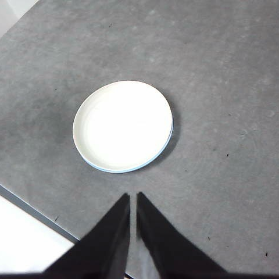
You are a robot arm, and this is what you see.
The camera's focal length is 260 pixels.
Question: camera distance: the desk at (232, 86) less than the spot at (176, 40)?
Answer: yes

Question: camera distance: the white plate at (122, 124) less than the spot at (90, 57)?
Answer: yes

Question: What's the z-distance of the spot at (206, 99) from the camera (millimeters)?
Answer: About 539 mm from the camera.

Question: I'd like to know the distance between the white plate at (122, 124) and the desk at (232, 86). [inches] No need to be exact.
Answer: Roughly 9 in.

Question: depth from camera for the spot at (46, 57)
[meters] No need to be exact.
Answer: Estimated at 0.71 m.

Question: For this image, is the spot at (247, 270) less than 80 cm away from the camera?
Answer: yes

